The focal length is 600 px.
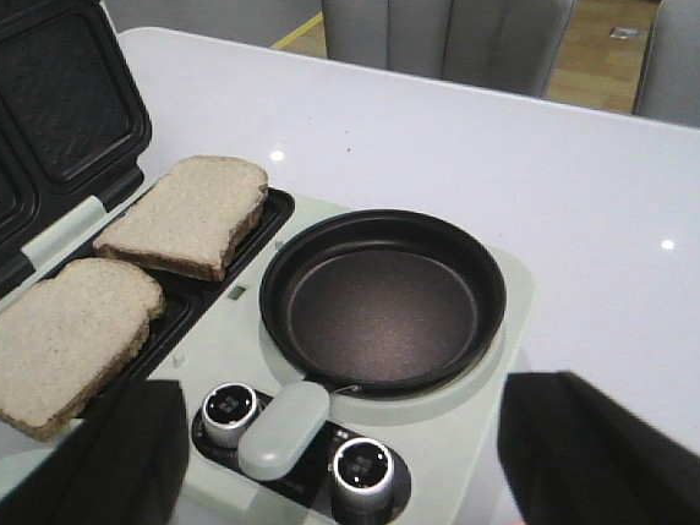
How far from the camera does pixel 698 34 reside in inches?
36.91

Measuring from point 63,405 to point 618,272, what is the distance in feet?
1.437

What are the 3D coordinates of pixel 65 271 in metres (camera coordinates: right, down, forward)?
(-0.212, 0.006, 0.445)

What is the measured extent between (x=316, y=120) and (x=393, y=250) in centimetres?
32.0

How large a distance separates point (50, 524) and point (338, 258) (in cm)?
39.5

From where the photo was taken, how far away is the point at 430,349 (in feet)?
1.297

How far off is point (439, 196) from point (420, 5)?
0.741m

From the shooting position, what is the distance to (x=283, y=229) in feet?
1.593

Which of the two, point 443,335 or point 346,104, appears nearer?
point 443,335

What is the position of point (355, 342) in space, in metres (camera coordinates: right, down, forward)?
(0.004, 0.053, 0.399)

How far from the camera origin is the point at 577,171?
0.630 meters

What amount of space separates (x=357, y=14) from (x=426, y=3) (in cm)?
13.6

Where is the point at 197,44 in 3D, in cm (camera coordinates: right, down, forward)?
(-23.2, -33.1, 91.2)

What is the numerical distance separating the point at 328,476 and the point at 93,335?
0.185 meters

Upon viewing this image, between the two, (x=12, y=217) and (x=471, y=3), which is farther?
(x=471, y=3)

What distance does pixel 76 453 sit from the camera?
3.25 inches

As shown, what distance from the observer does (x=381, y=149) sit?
67.7cm

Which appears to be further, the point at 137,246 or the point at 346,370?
the point at 137,246

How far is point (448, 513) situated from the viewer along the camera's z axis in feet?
1.026

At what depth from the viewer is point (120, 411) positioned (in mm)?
93

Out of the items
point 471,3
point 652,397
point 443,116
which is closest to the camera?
point 652,397

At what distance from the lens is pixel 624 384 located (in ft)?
1.442

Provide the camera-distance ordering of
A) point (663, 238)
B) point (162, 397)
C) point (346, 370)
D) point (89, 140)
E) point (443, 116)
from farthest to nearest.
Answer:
point (443, 116) > point (663, 238) > point (89, 140) > point (346, 370) > point (162, 397)
